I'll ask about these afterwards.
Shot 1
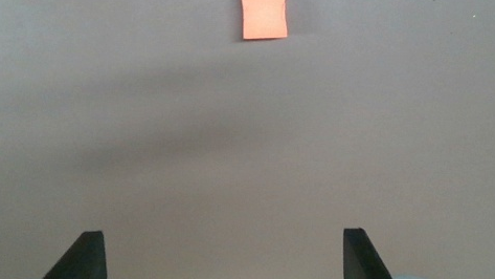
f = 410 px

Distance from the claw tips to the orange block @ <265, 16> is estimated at 42 cm.
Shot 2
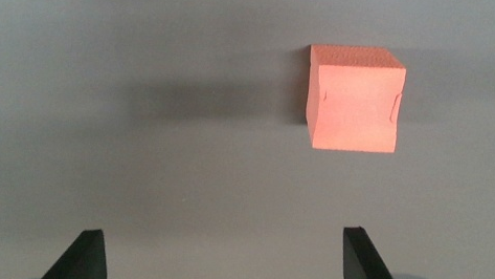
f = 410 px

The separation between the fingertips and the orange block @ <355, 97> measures 16 cm.
